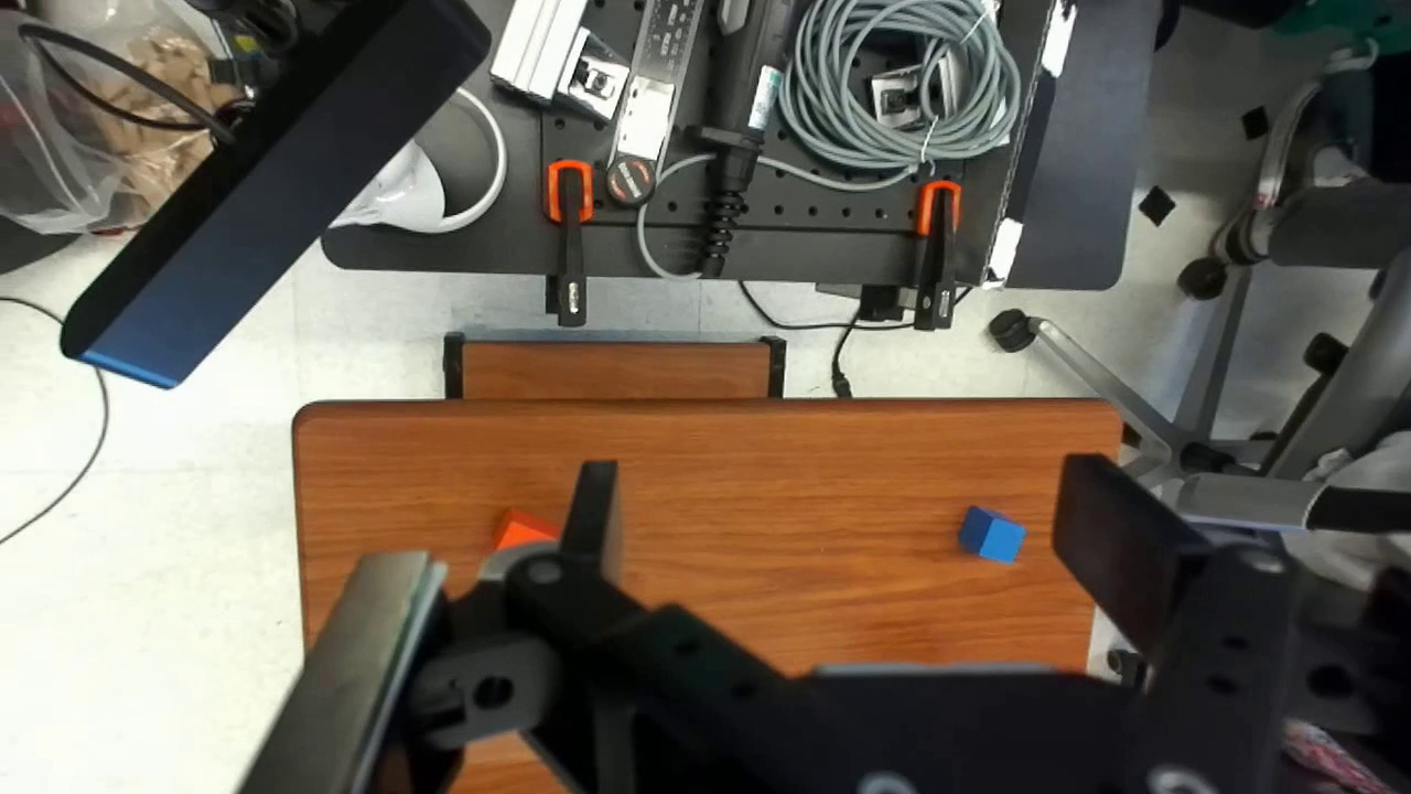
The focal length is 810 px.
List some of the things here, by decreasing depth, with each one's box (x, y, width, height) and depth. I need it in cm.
- clear plastic bag: [0, 11, 236, 223]; 90.6 cm
- blue cube: [960, 506, 65, 58]; 59.6 cm
- orange black clamp: [913, 180, 48, 151]; 59.4 cm
- coiled gray cable: [778, 0, 243, 171]; 55.0 cm
- orange black clamp: [546, 160, 47, 166]; 53.0 cm
- black rectangular bar: [61, 0, 428, 388]; 25.9 cm

